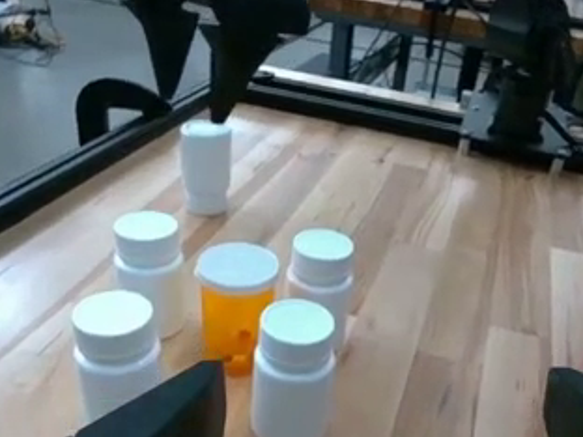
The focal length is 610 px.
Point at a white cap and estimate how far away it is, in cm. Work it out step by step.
Position in the image: (114, 314)
Edges: (75, 332), (151, 319)
Size in the image = √((151 − 75)² + (332 − 319)²) = 77 px
True size ≈ 3.2 cm
Distance from the camera = focal length × true size ÷ size in the image = 610 × 3.2 ÷ 77 = 25.4 cm
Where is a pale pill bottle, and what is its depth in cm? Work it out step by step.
Position in the image: (292, 359)
Edges: (255, 372), (331, 378)
Size in the image = √((331 − 255)² + (378 − 372)²) = 76 px
True size ≈ 3.7 cm
Distance from the camera = focal length × true size ÷ size in the image = 610 × 3.7 ÷ 76 = 29.7 cm
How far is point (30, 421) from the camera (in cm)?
30.7
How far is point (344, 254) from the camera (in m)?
0.344
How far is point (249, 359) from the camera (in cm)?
34.8
